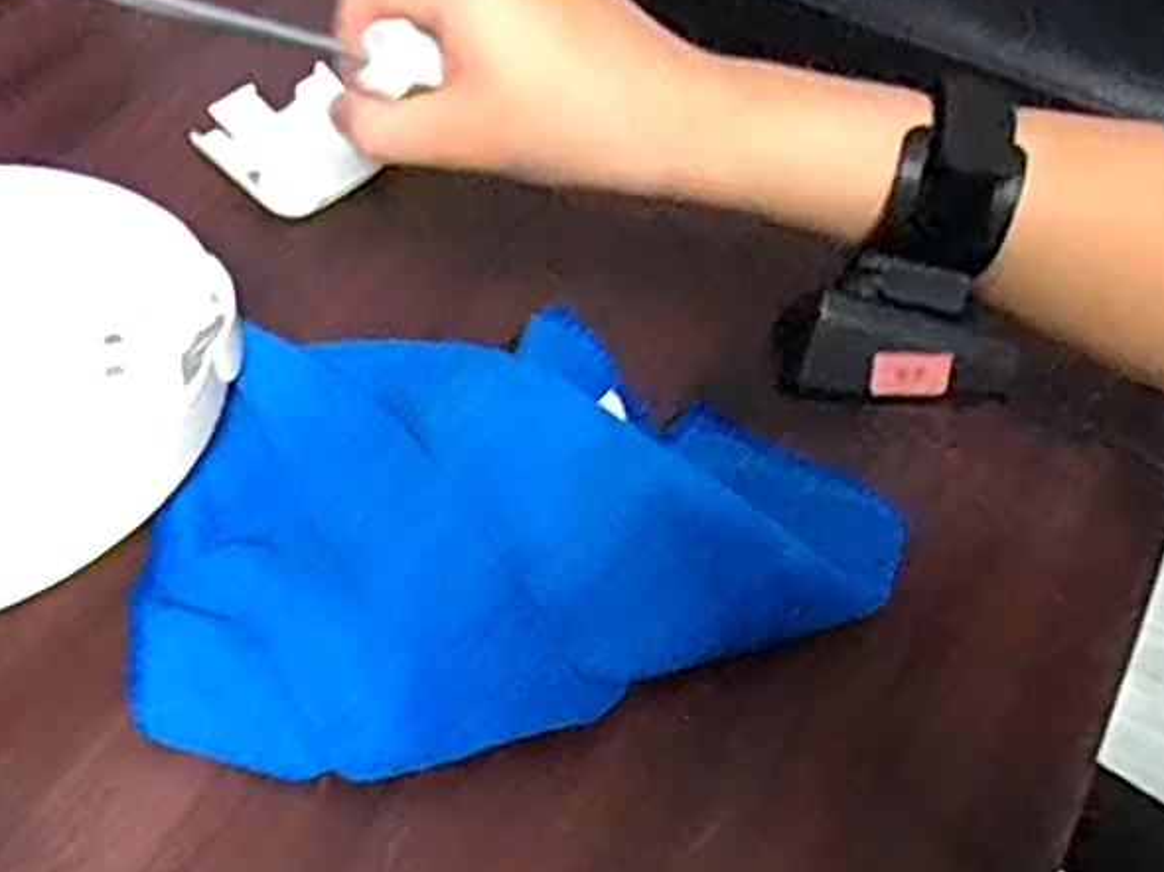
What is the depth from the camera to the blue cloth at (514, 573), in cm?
42.0
